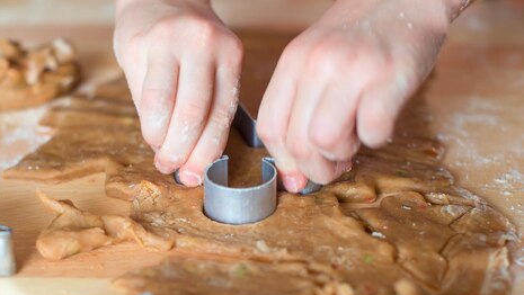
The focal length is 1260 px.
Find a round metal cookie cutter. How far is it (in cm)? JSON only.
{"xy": [239, 197], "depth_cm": 59.0}
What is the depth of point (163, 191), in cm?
62.3
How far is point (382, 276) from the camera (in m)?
0.559
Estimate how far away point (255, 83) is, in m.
0.748
